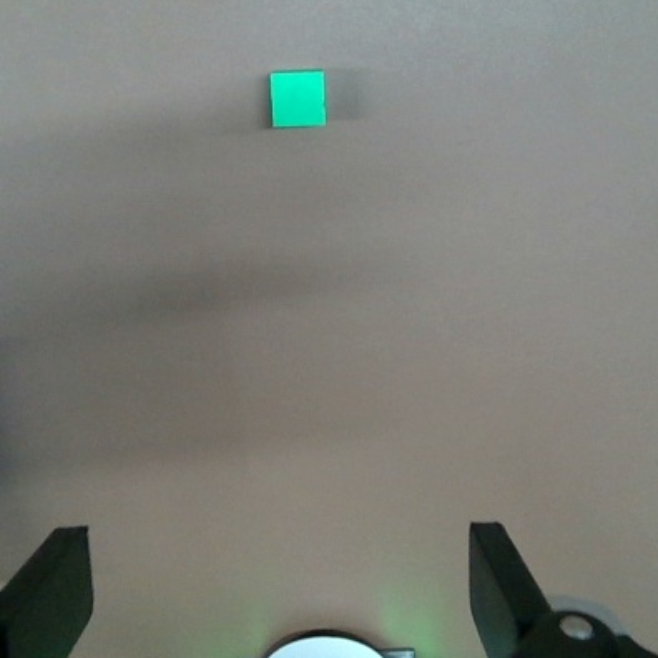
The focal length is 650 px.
(1) In the wrist camera image, does the gripper need to move up or down to point straight at the small bright green solid cube?
Solution: Up.
(2) depth of the small bright green solid cube
Solution: 43.1 centimeters.
